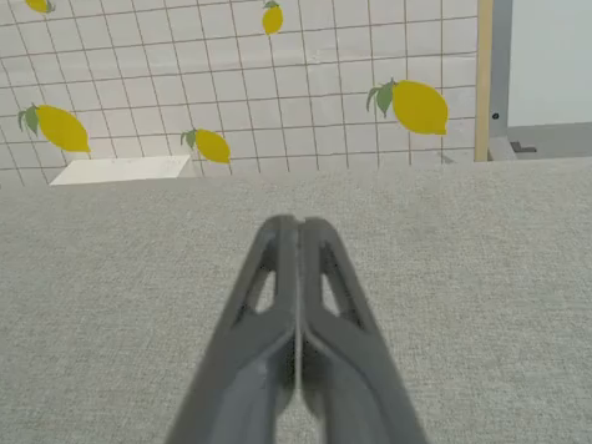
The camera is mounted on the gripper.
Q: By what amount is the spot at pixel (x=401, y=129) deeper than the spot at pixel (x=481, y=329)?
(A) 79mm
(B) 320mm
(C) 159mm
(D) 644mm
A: D
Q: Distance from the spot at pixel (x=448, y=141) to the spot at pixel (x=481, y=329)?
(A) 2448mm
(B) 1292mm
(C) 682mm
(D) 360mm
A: C
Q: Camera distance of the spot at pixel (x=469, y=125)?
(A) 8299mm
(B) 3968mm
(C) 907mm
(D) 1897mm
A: C
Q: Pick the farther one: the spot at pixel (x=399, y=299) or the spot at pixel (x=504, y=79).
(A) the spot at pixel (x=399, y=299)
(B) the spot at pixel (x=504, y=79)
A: B
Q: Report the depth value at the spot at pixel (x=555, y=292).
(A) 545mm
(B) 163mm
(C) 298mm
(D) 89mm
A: C
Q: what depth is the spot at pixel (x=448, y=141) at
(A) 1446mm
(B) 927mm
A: B
